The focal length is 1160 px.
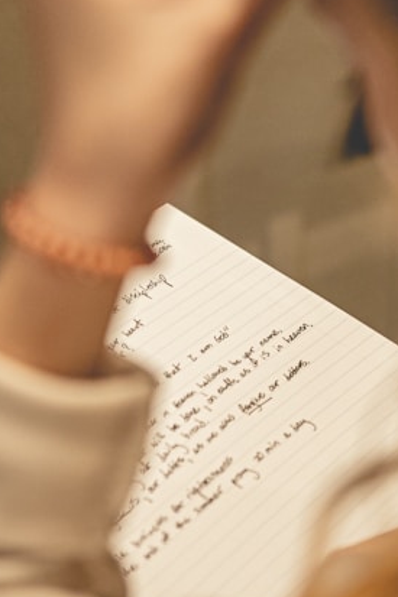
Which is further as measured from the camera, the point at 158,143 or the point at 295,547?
the point at 295,547

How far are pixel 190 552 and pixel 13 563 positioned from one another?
24cm

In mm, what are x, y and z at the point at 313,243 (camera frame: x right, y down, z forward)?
(133, -64, 1355)

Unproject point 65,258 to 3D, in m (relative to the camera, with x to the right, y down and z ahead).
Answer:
(-0.06, -0.02, 0.52)

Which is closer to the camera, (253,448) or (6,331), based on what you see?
(6,331)

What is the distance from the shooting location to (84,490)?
21.3 inches

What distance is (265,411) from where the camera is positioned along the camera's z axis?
0.83 meters

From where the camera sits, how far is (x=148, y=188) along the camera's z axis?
510 mm

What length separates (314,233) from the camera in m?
1.35

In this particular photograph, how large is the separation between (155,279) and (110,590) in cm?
35

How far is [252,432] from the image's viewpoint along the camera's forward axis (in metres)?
0.82

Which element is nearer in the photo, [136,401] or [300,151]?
[136,401]

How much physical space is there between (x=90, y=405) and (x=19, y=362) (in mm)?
38

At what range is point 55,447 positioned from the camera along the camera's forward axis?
526mm

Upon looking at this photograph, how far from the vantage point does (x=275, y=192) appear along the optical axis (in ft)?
4.27

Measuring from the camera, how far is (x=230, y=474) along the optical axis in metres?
0.80

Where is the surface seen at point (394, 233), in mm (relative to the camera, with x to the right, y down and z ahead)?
(228, -75, 1348)

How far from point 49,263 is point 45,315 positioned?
0.08 ft

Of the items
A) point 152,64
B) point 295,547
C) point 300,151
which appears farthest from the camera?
point 300,151

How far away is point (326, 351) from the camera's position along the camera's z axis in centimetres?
87

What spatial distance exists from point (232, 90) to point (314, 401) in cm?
38

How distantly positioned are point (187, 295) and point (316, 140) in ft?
1.43

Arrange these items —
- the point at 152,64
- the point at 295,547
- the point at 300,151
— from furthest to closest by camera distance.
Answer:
the point at 300,151
the point at 295,547
the point at 152,64
